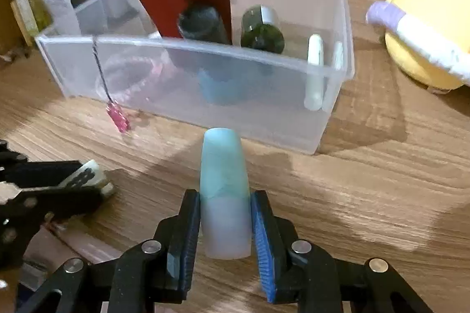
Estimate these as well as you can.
If I drew a straight line from the wooden table seen at <373, 201> to the pale blue tube seen at <224, 192>, how long would it be?
That's roughly 10.3 centimeters.
Please tell me whether the pale blue tube seen at <224, 192> or the wooden table seen at <373, 201> is farther from the camera.
Farther: the wooden table
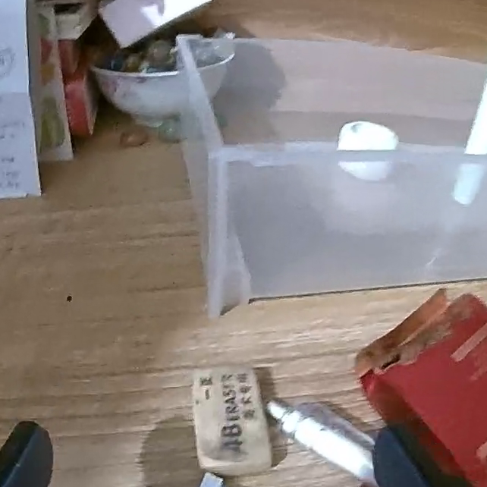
If I drew a straight line from the eraser seen at <230, 419> to the upright pale green tube seen at <485, 118>, how long would it be?
That's roughly 22.0 centimeters.
Please tell me whether the upright pale green tube seen at <485, 118> or the bowl seen at <160, 78> is farther from the camera.
Farther: the bowl
